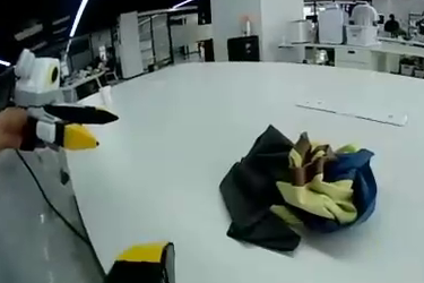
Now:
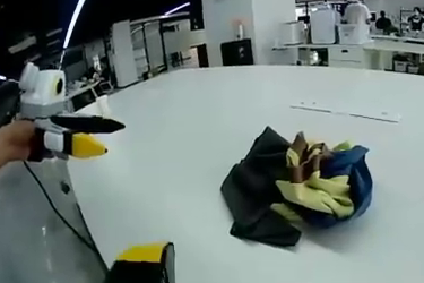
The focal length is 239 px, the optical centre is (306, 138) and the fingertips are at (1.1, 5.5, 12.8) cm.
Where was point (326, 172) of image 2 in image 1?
[329, 175]
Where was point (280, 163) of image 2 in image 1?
[282, 164]
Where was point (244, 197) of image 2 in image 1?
[244, 197]
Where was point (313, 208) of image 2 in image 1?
[314, 213]
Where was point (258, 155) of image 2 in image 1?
[259, 154]
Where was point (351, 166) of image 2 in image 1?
[355, 171]
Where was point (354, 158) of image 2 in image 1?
[359, 162]
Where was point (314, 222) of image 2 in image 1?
[315, 227]
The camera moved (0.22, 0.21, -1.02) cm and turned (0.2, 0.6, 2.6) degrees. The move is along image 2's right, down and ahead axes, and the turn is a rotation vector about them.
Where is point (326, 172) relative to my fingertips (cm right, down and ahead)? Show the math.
Match in image 1: (329, 175)
Lens distortion: small
Corrected for the turn = (329, 175) rotated by (-0.2, -0.6, -2.6) degrees = (328, 175)
Disparity in y = 175 - 172 = 3 px, too small to triangulate
Depth ≈ 29.5 cm
Right of the camera = (x - centre x) · depth / focal length = (326 - 306) · 29.5 / 239 = 2.5 cm
Down from the camera = (y - centre y) · depth / focal length = (172 - 138) · 29.5 / 239 = 4.2 cm
From the fingertips = (right, down, depth) - fingertips = (2.5, 4.2, 29.5) - (1.1, 5.5, 12.8) = (1.4, -1.3, 16.7) cm
Would the fingertips close on that exact spot? no
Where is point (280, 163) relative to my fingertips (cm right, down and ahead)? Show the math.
Match in image 1: (282, 164)
Lens distortion: small
Corrected for the turn = (282, 164) rotated by (-0.2, -0.6, -2.6) degrees = (281, 166)
Disparity in y = 166 - 163 = 3 px, too small to triangulate
Depth ≈ 30.4 cm
Right of the camera = (x - centre x) · depth / focal length = (280 - 306) · 30.4 / 239 = -3.3 cm
Down from the camera = (y - centre y) · depth / focal length = (163 - 138) · 30.4 / 239 = 3.2 cm
From the fingertips = (right, down, depth) - fingertips = (-3.3, 3.2, 30.4) - (1.1, 5.5, 12.8) = (-4.4, -2.3, 17.6) cm
Would the fingertips close on that exact spot? no
